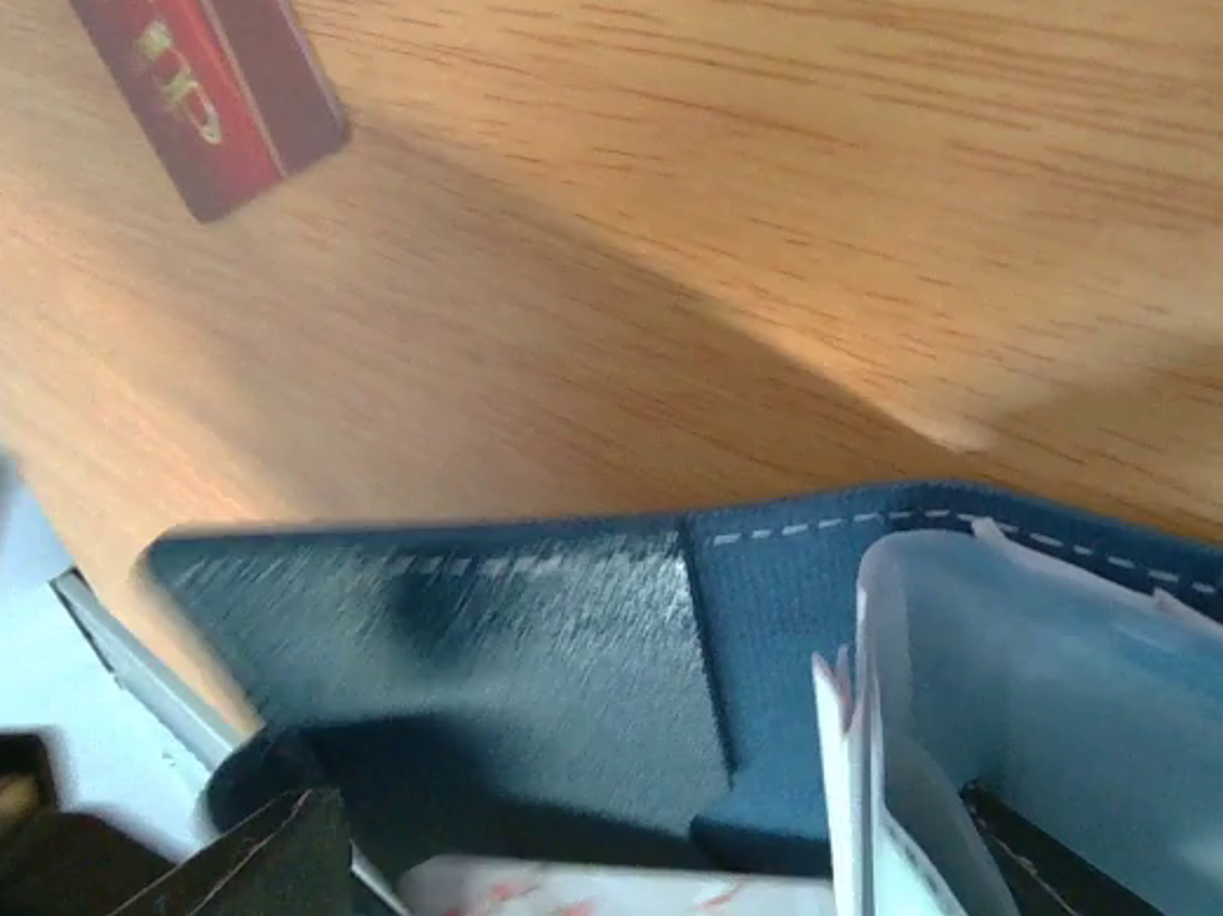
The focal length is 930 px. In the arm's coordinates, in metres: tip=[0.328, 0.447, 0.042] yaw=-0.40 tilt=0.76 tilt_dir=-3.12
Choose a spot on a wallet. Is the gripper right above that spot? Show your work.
Wallet: pixel (1196, 773)
Going straight down, the gripper lands at: (722, 745)
Offset right in the image ≈ 0.039 m
Offset up in the image ≈ 0.026 m (as if seen from straight overhead; perspective puts the point's pixel below the landing spot)
Image right, in the arm's axes = (cos(yaw), sin(yaw)) = (cos(-0.40), sin(-0.40)) = (0.921, -0.389)
Image up, in the arm's axes = (-sin(yaw), cos(yaw)) = (0.389, 0.921)
Move = offset right × image right + offset up × image up = 0.039 × (0.921, -0.389) + 0.026 × (0.389, 0.921) = (0.046, 0.009) m
New position = tip + move = (0.328, 0.447) + (0.046, 0.009) = (0.374, 0.456) m
Distance to move = √(0.046² + 0.009²) = 0.047 m
Lined up (within 0.02 m)? 0.047 ≥ 0.02, so no
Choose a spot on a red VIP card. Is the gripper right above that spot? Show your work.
Red VIP card: pixel (196, 34)
Going straight down, the gripper lands at: (722, 745)
Offset right in the image ≈ -0.096 m
Offset up in the image ≈ 0.056 m
Image right, in the arm's axes = (cos(yaw), sin(yaw)) = (cos(-0.40), sin(-0.40)) = (0.921, -0.389)
Image up, in the arm's axes = (-sin(yaw), cos(yaw)) = (0.389, 0.921)
Move = offset right × image right + offset up × image up = -0.096 × (0.921, -0.389) + 0.056 × (0.389, 0.921) = (-0.067, 0.089) m
New position = tip + move = (0.328, 0.447) + (-0.067, 0.089) = (0.261, 0.536) m
Distance to move = √((-0.067)² + 0.089²) = 0.111 m
Lined up (within 0.02 m)? 0.111 ≥ 0.02, so no
